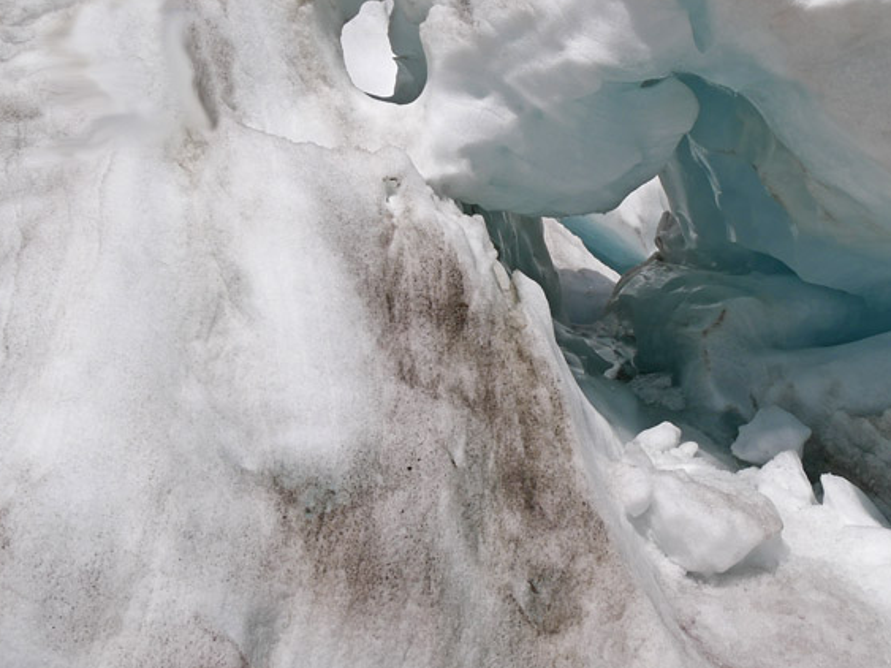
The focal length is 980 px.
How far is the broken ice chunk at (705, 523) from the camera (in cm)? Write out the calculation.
Opposite edges: (646, 524), (782, 524)
Actual size ≈ 27.6 cm
Apparent size = 782 - 646 = 136 px
Distance from the camera = focal length × actual size / apparent size = 980 × 27.6 / 136 = 198.9 cm
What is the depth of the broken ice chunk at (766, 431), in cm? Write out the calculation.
Opposite edges: (737, 435), (811, 435)
Actual size ≈ 19.1 cm
Apparent size = 811 - 737 = 74 px
Distance from the camera = focal length × actual size / apparent size = 980 × 19.1 / 74 = 252.9 cm
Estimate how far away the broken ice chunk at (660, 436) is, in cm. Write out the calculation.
Opposite edges: (640, 447), (681, 430)
Actual size ≈ 11.0 cm
Apparent size = √((681 - 640)² + (447 - 430)²) = 44 px
Distance from the camera = focal length × actual size / apparent size = 980 × 11.0 / 44 = 245.0 cm
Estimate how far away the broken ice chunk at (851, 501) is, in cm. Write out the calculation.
Opposite edges: (825, 473), (886, 527)
Actual size ≈ 19.3 cm
Apparent size = √((886 - 825)² + (527 - 473)²) = 81 px
Distance from the camera = focal length × actual size / apparent size = 980 × 19.3 / 81 = 233.5 cm
